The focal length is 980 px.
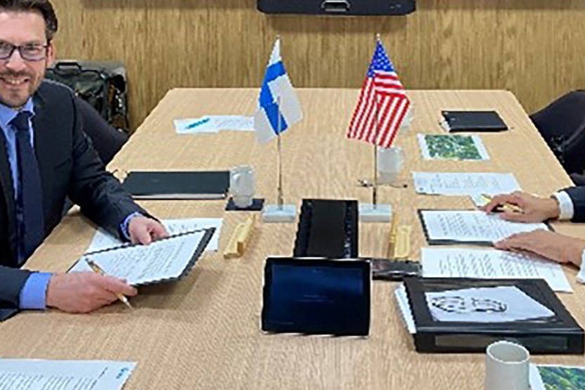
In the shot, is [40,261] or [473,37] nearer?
[40,261]

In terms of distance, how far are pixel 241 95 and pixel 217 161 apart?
41.7 inches

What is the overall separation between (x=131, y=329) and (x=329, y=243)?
24.3 inches

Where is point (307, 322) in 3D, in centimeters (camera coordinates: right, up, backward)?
(3, -25, -188)

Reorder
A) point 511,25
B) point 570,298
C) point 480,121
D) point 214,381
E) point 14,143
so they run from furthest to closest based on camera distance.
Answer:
1. point 511,25
2. point 480,121
3. point 14,143
4. point 570,298
5. point 214,381

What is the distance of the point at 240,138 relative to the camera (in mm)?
3401

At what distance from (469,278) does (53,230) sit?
1099 millimetres

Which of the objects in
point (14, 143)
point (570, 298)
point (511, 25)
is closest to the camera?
point (570, 298)

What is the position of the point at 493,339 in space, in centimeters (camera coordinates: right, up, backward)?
(37, -27, -178)

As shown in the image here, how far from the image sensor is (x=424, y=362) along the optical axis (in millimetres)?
1762

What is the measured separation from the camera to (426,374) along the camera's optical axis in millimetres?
1716

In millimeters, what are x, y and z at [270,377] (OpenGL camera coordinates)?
(-38, -320, -1713)

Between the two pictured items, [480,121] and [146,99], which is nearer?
[480,121]

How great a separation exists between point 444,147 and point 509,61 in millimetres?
1995

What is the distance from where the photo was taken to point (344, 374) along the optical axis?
1.72 m

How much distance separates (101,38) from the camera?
5.25 meters

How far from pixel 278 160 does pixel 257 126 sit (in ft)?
1.36

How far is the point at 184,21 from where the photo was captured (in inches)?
204

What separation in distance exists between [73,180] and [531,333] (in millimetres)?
1381

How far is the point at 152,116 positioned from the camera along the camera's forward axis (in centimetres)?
377

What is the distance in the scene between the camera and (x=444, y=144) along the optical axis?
333 cm

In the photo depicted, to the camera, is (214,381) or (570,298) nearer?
(214,381)

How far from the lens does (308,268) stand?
1847mm
